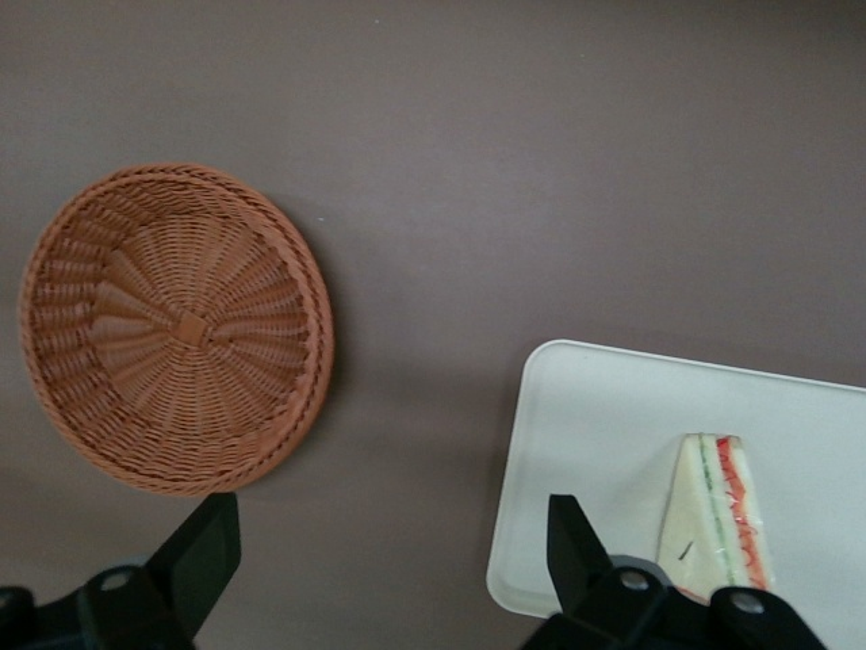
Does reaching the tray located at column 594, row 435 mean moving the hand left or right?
right
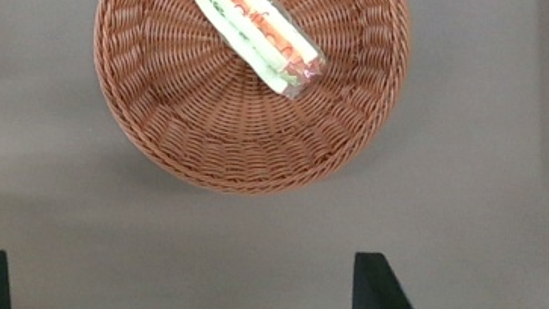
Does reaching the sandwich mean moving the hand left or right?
right
